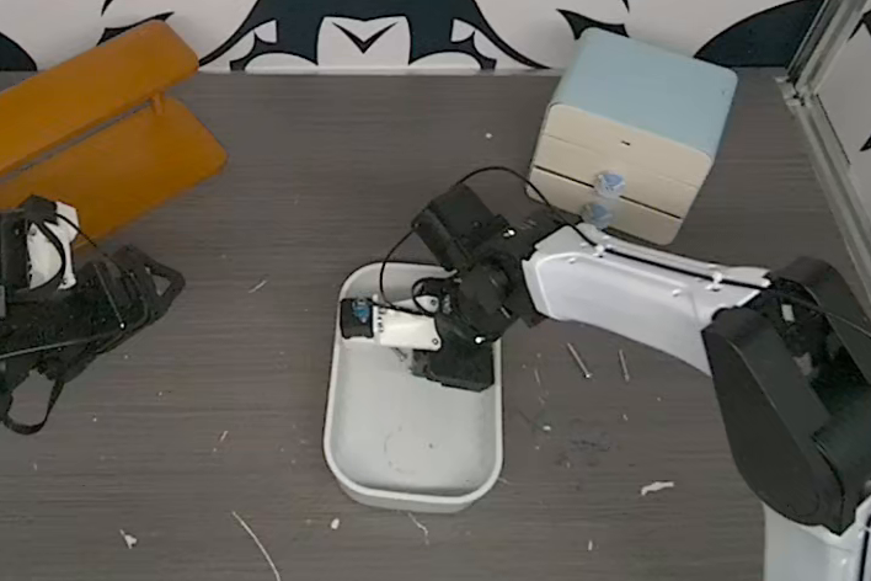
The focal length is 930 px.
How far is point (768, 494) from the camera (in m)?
0.536
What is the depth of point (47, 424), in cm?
69.8
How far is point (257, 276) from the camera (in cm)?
103.0
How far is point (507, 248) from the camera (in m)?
0.716
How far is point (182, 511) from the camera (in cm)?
87.1
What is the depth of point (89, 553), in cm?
84.9
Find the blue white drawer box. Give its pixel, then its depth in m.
(629, 138), 0.968 m
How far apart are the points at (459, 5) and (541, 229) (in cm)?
53.3
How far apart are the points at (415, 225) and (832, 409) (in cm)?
36.9
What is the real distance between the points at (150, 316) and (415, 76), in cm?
61.2
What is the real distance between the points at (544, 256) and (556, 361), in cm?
32.5
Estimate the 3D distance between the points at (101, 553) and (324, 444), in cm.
22.5
